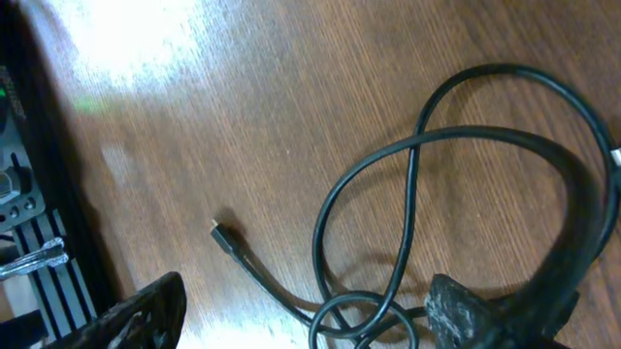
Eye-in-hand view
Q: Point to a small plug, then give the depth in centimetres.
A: (221,233), 22.6 cm
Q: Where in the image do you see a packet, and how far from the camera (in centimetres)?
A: I'd need a view that shows the packet, and this one doesn't.
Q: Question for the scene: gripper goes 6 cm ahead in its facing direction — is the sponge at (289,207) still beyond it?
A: I'd need a view that shows the sponge, and this one doesn't.
